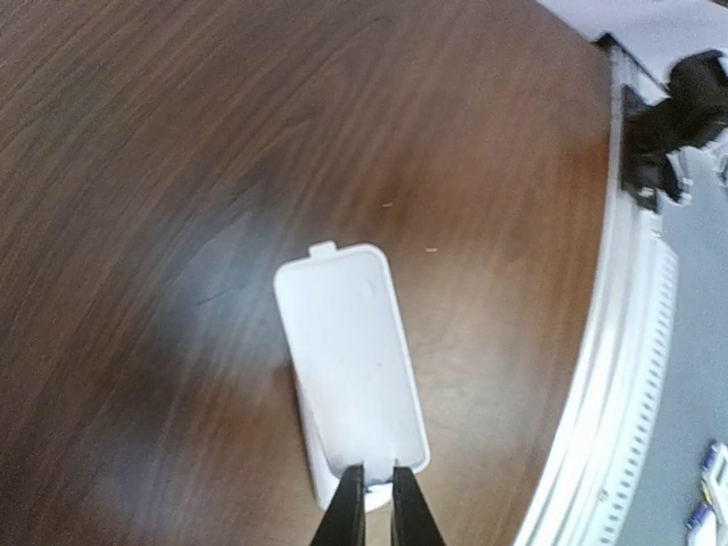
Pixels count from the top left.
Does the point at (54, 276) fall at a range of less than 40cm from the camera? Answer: yes
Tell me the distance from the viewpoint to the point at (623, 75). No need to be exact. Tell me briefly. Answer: Roughly 42cm from the viewpoint.
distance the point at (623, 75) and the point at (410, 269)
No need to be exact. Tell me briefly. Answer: Looks like 48cm.
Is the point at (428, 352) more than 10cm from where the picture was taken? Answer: yes
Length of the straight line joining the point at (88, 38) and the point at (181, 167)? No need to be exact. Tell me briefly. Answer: Around 17cm, point to point.
